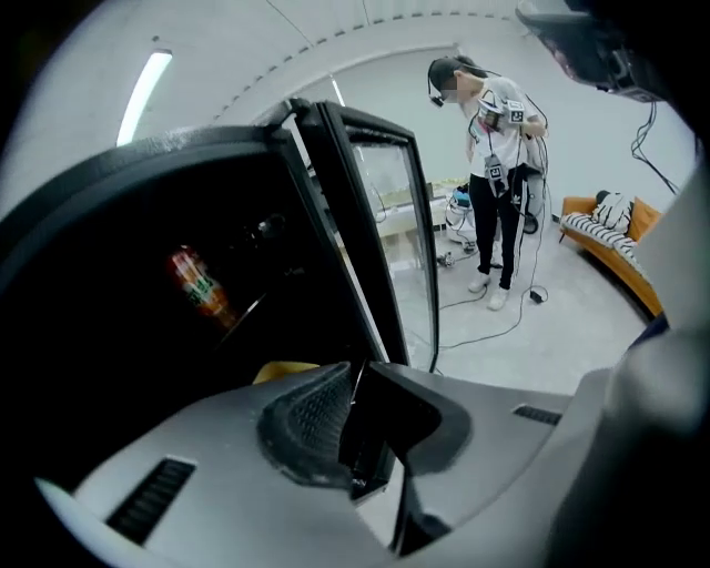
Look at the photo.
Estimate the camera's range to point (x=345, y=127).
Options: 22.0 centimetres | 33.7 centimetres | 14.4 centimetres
14.4 centimetres
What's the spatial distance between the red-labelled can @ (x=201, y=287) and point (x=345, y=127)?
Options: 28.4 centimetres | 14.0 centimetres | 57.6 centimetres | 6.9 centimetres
28.4 centimetres
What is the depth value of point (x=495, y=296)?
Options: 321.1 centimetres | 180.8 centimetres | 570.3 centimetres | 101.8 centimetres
101.8 centimetres
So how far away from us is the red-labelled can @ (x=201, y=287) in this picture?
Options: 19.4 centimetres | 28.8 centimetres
19.4 centimetres
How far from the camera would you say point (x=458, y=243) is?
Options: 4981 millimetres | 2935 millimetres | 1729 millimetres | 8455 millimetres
1729 millimetres
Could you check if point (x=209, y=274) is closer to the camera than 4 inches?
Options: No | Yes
No
